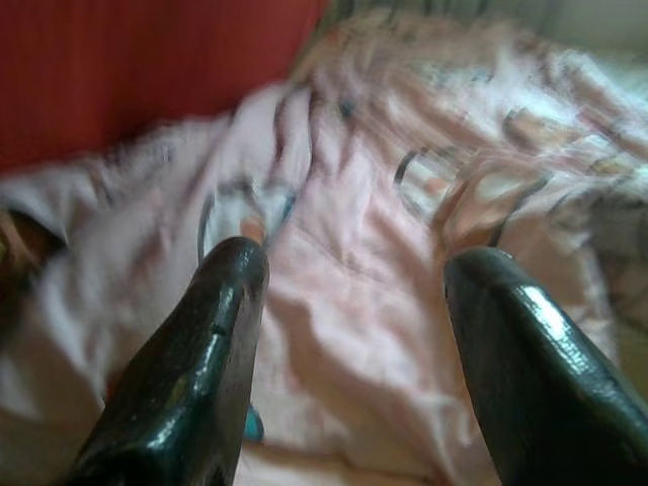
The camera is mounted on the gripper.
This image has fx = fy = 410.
Prompt: Tell me the distance from the viewpoint to the point at (124, 118). Give it in cm.
Response: 36.8

Prompt: Report the depth value at the point at (485, 163). Give it in cm.
Response: 44.9

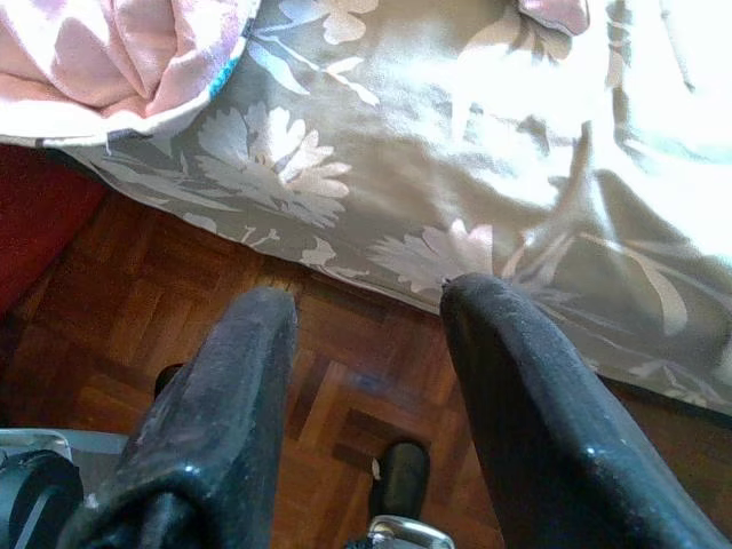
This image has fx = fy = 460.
Prompt: Tell me the distance from the viewpoint to the point at (534, 343). Give it in cm.
Response: 6.8

Prompt: Report the depth value at the point at (519, 386). Give it in cm.
Response: 6.5

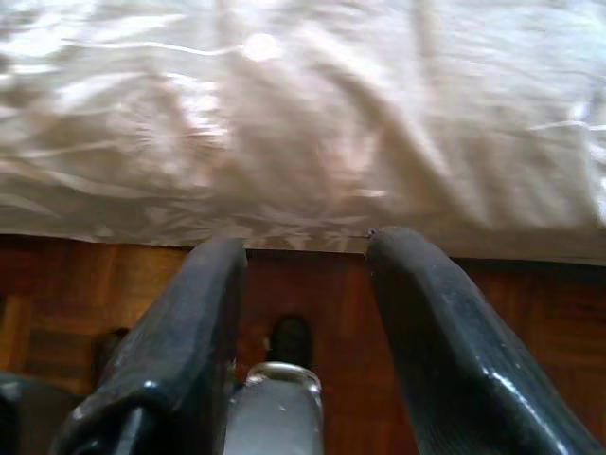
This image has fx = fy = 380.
Prompt: Tell me the distance from the viewpoint to the point at (571, 154). Give it in cm.
Response: 24.7

Prompt: Report the depth value at the point at (556, 92). Give it in cm.
Response: 24.0

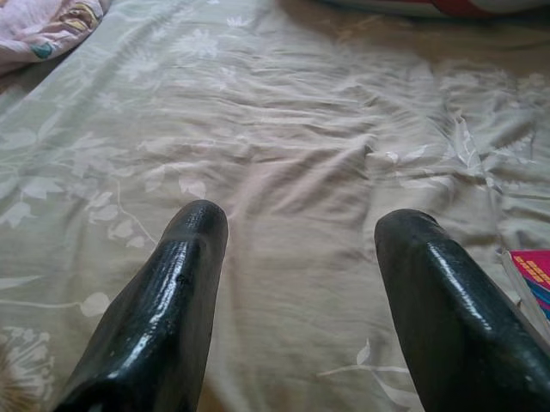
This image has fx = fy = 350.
Prompt: Tell me the distance from the viewpoint to the point at (40, 235). Give it in cm.
Response: 32.4

Prompt: Report the depth value at the point at (407, 59). Give it in cm.
Response: 58.2

